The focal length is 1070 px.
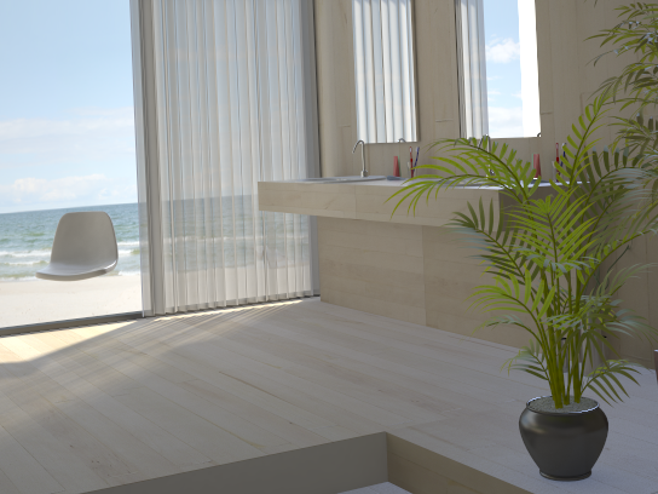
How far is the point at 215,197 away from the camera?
6.52 m

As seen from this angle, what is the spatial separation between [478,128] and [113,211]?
11711 mm

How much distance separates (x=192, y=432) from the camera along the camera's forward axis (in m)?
3.88

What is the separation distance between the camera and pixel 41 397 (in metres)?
4.54

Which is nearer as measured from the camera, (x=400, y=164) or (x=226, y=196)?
(x=400, y=164)

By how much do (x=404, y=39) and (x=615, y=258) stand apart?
192cm

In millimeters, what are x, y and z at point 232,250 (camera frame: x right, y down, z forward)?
(-583, 13, 6564)

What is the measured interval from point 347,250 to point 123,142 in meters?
10.5

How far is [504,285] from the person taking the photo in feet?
9.83

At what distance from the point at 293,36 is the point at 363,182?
1440 millimetres

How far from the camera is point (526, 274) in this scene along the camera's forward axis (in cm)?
297

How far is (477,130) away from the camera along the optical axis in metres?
5.40

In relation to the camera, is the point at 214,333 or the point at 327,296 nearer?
the point at 214,333

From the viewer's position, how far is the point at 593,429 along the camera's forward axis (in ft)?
10.1

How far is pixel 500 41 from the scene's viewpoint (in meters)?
5.16

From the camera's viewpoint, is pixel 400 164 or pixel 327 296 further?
pixel 327 296

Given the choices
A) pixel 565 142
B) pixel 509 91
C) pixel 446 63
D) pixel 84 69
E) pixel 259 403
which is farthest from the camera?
pixel 84 69

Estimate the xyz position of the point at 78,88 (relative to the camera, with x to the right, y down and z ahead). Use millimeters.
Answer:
(-3774, -2376, 16081)

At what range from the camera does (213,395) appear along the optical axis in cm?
443

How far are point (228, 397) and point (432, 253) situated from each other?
166cm

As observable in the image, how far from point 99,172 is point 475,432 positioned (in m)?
13.3

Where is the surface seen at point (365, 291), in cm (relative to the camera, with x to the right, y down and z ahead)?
(22, 25, 628)

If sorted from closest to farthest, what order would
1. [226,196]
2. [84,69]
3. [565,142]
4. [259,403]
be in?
1. [259,403]
2. [565,142]
3. [226,196]
4. [84,69]
